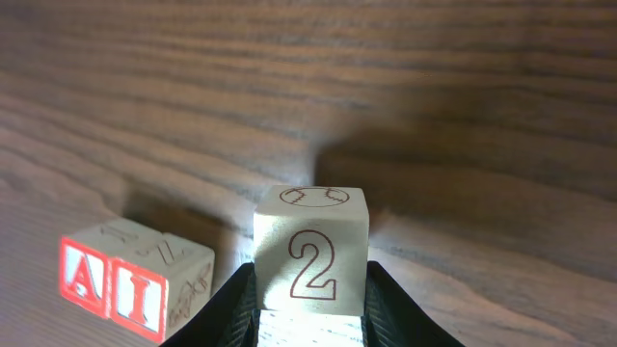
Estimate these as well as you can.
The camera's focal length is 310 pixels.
Report fingertip-to-block seen at (311, 218) range. (in mm) Roughly is fine. Number only.
25
Report fingertip-to-pale wooden cube seen at (89, 247) range. (in mm) Roughly is fine. Number only.
99
